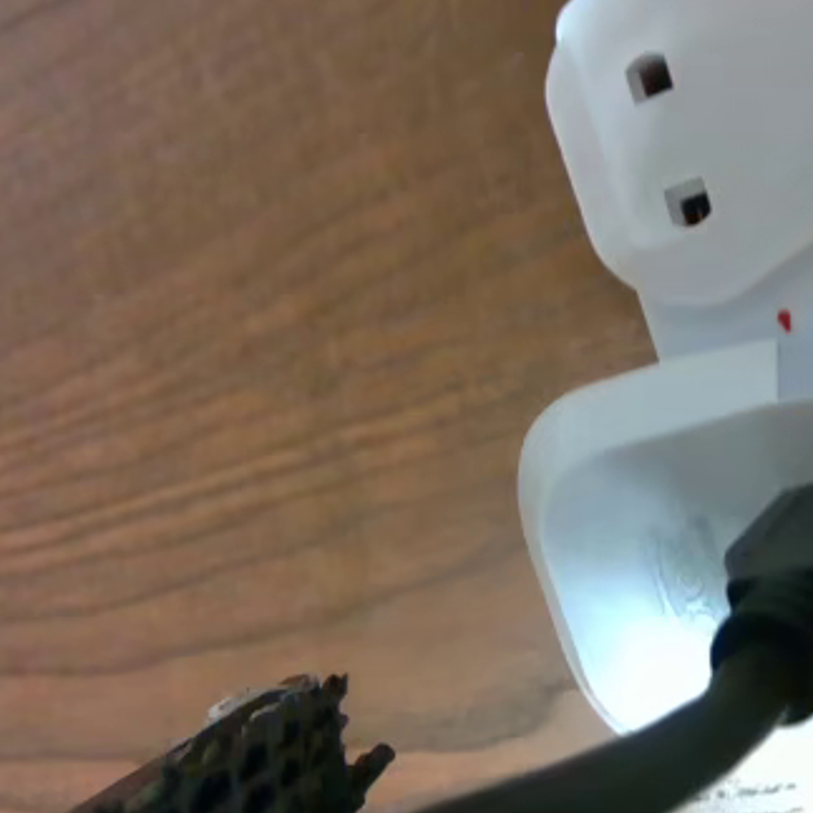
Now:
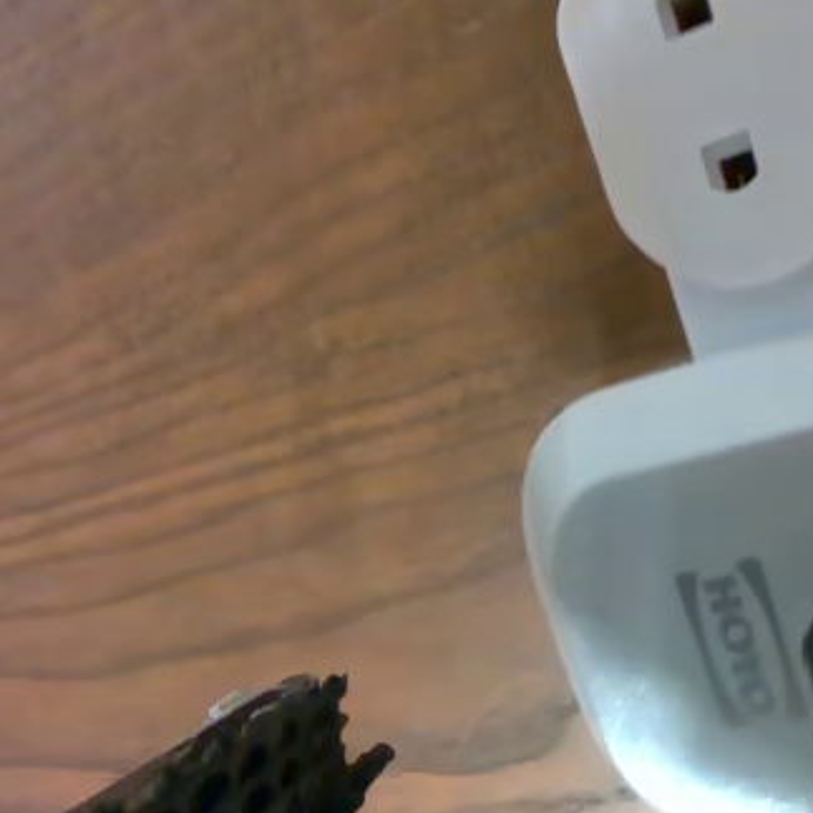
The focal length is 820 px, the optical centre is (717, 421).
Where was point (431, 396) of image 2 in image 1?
[434, 406]
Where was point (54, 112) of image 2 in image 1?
[97, 157]
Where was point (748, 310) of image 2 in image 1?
[706, 325]
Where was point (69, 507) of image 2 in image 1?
[98, 513]
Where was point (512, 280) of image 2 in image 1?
[506, 303]
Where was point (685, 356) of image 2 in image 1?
[652, 360]
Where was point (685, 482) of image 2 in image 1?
[648, 457]
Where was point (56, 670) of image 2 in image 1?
[81, 666]
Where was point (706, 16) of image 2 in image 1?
[667, 84]
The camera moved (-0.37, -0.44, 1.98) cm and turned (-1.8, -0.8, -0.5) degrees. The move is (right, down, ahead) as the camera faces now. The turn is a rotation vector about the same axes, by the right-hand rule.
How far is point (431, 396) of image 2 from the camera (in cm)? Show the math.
In image 1: (434, 406)
Lens distortion: small
With the camera's turn undone = (434, 406) rotated by (1.8, 0.8, 0.5) degrees = (447, 378)
Parallax in y = 378 - 396 = -18 px
Pixels from centre = 378 - 421 = -43 px
Depth = (focal length * move down - pixels from centre * move ahead) / parallax = (820 * (-0.44) - (-43) * 1.98) / (-18) = (-360.8 - (-85.14)) / (-18) = -275.66 / (-18) = 15.3 cm
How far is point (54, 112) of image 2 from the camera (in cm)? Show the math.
In image 1: (97, 157)
Lens distortion: too large to triangulate
Depth by eye: about 15.9 cm
